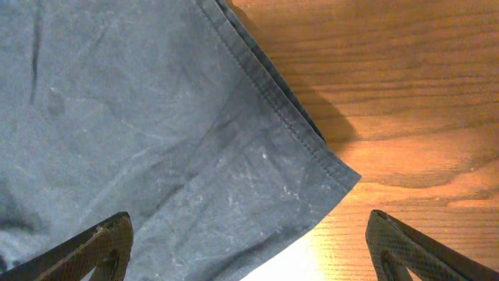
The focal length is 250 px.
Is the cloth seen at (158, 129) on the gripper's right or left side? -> My answer: left.
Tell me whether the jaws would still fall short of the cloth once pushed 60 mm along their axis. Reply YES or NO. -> YES.
